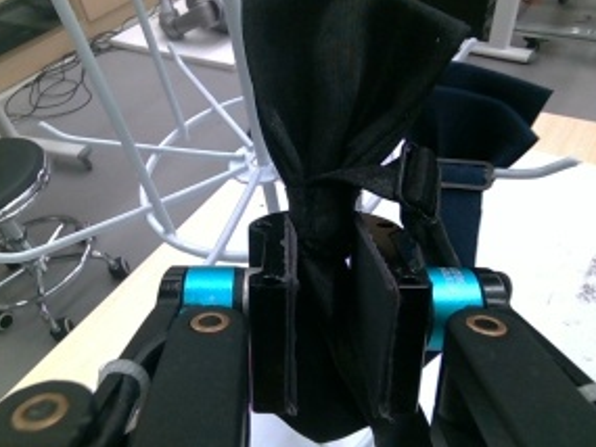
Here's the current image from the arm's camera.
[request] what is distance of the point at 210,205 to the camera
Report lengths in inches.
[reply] The depth is 19.8 inches.
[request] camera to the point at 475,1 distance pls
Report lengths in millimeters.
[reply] About 1899 millimeters.
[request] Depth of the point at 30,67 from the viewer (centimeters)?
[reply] Its depth is about 223.5 centimeters.
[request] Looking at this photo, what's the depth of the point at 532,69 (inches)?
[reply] Somewhere near 71.8 inches.
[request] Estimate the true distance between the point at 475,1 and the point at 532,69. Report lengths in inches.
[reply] Somewhere around 14.6 inches.
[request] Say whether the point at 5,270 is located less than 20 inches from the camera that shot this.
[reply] no
